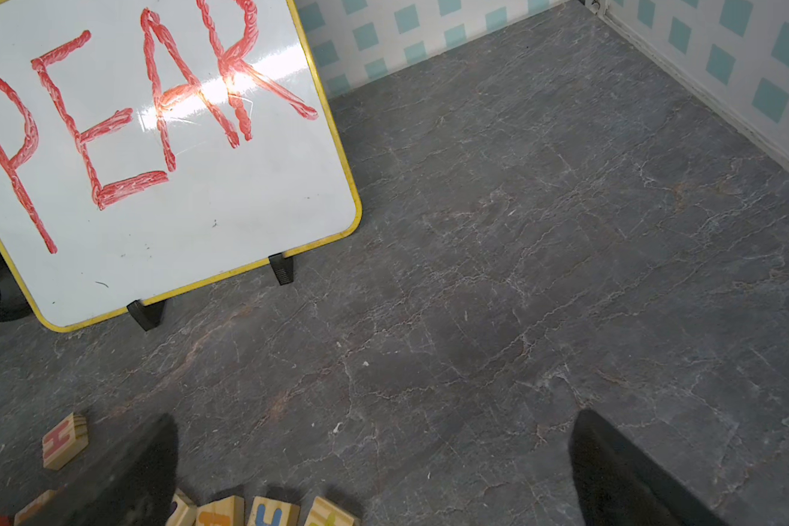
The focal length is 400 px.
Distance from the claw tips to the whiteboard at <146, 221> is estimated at 36.7 centimeters.
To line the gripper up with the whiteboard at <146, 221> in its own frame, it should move 22.2 centimeters left and 9.0 centimeters down.
